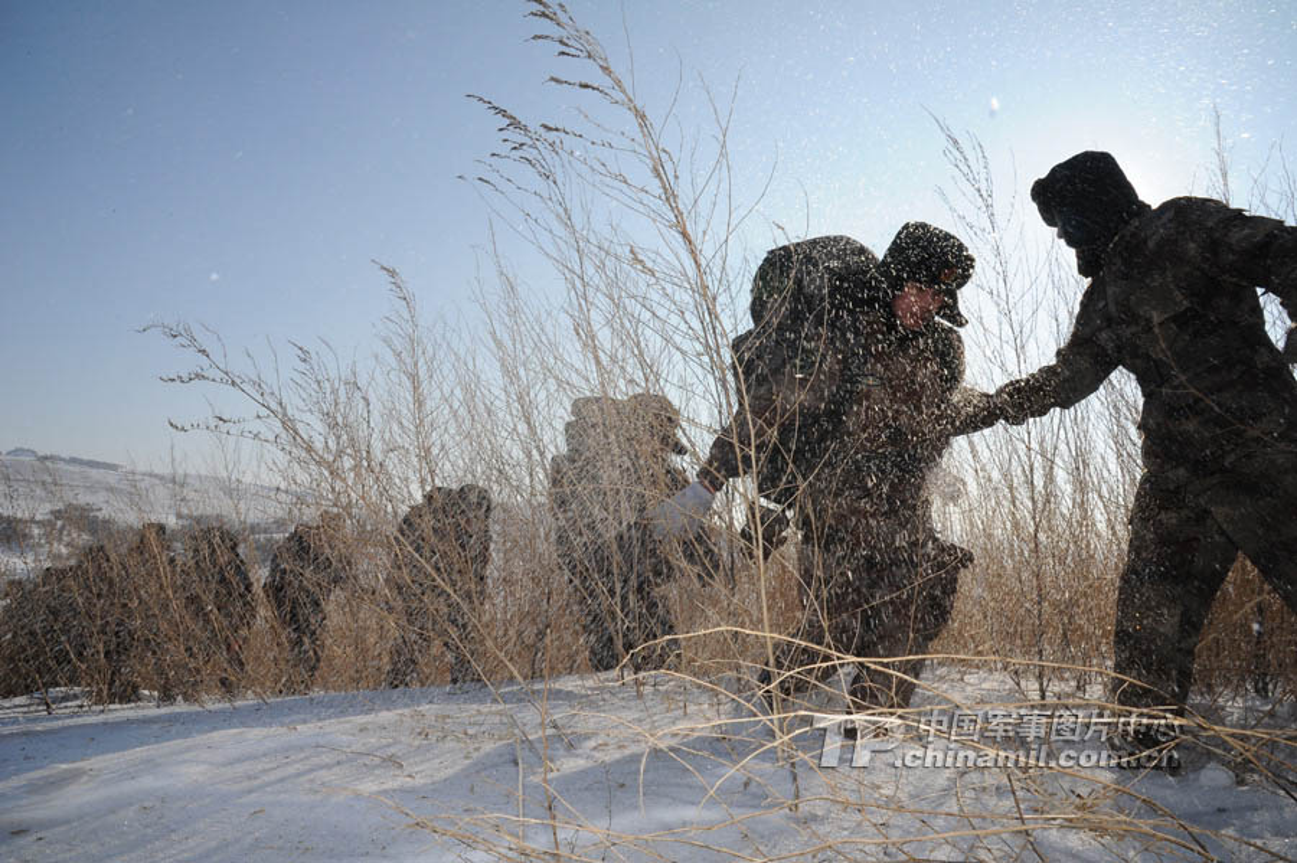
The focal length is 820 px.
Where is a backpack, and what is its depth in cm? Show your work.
Location: (800, 343)
Opposite edges: (774, 502), (823, 237)
Size in the image = √((823 - 774)² + (502 - 237)²) = 269 px
Actual size ≈ 81.3 cm
Distance = focal length × actual size / size in the image = 820 × 81.3 / 269 = 247.8 cm
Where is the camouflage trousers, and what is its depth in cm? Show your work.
Location: (871, 610)
Opposite edges: (791, 693), (924, 530)
Size in the image = √((924 - 791)² + (693 - 530)²) = 210 px
Actual size ≈ 61.3 cm
Distance = focal length × actual size / size in the image = 820 × 61.3 / 210 = 239.4 cm
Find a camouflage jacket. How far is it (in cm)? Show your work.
Location: (846, 417)
Opposite edges: (699, 474), (961, 368)
Size in the image = √((961 - 699)² + (474 - 368)²) = 283 px
Actual size ≈ 83.9 cm
Distance = focal length × actual size / size in the image = 820 × 83.9 / 283 = 243.1 cm
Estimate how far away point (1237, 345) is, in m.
2.19
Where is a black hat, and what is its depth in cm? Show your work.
Location: (1087, 199)
Opposite edges: (1032, 183), (1134, 213)
Size in the image = √((1134 - 1032)² + (213 - 183)²) = 106 px
Actual size ≈ 31.1 cm
Distance = focal length × actual size / size in the image = 820 × 31.1 / 106 = 240.6 cm
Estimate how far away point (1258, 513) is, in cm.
210.1
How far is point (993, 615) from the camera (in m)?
3.43
